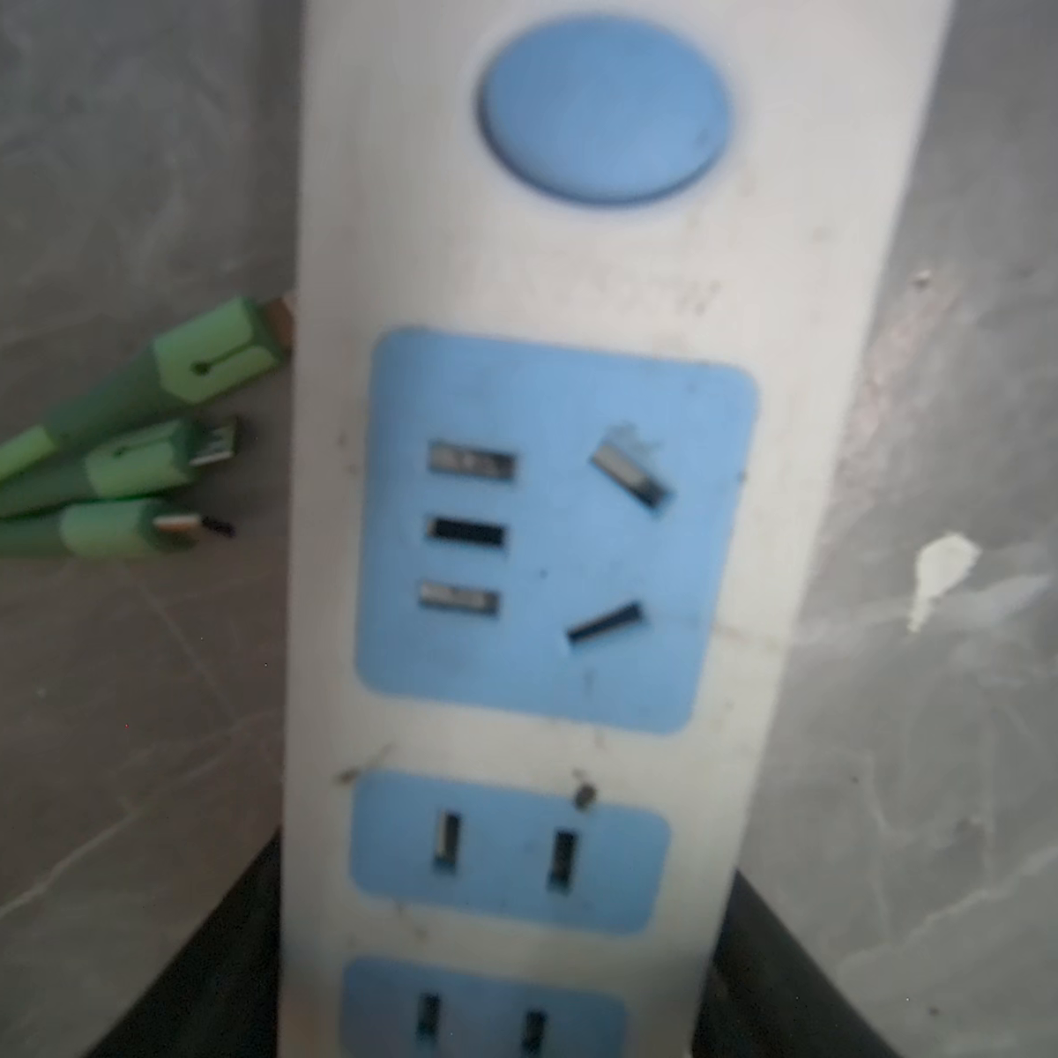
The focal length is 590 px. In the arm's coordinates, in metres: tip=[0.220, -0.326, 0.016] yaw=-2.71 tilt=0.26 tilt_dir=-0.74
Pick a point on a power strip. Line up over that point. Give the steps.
Power strip: at (602, 200)
Going straight down, the gripper lands at: (488, 837)
Offset right in the picture ≈ 0.014 m
Offset up in the picture ≈ 0.085 m
Picture right, in the arm's axes = (cos(yaw), sin(yaw)) = (cos(-2.71), sin(-2.71)) = (-0.908, -0.418)
Picture up, in the arm's axes = (-sin(yaw), cos(yaw)) = (0.418, -0.908)
Move = offset right × picture right + offset up × picture up = 0.014 × (-0.908, -0.418) + 0.085 × (0.418, -0.908) = (0.023, -0.083) m
Target = tip + move = (0.220, -0.326) + (0.023, -0.083) = (0.243, -0.409) m
Length of the move = √(0.023² + (-0.083)²) = 0.086 m
Lined up already (within 0.02 m)? 0.086 ≥ 0.02, so no
